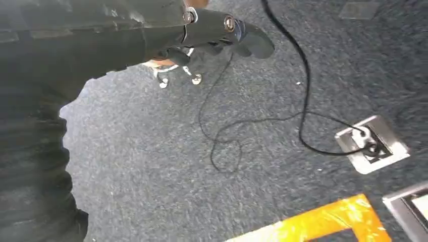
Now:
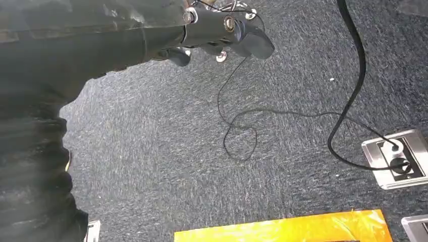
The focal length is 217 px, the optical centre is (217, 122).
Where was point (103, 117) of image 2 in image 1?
[89, 156]
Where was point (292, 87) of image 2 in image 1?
[266, 96]
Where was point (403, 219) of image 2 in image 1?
[384, 199]
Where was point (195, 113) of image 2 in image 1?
[179, 136]
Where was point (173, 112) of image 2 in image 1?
[159, 139]
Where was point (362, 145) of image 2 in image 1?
[336, 137]
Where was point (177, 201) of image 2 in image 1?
[175, 226]
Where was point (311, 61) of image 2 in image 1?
[277, 70]
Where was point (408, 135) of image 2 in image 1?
[372, 121]
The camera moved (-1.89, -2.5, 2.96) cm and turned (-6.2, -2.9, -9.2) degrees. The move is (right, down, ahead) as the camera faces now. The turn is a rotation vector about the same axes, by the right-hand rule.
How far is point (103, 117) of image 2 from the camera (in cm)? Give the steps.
In image 1: (89, 156)
Lens distortion: small
Corrected for the turn = (89, 156) rotated by (6.2, 2.9, 9.2) degrees = (102, 112)
Shift in y = 112 − 117 = -5 px, too small to triangulate
Depth ≈ 117.8 cm
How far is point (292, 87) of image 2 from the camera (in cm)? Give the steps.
In image 1: (266, 96)
Lens distortion: small
Corrected for the turn = (266, 96) rotated by (6.2, 2.9, 9.2) degrees = (284, 81)
Shift in x = 284 − 292 = -8 px, too small to triangulate
Depth ≈ 67.2 cm
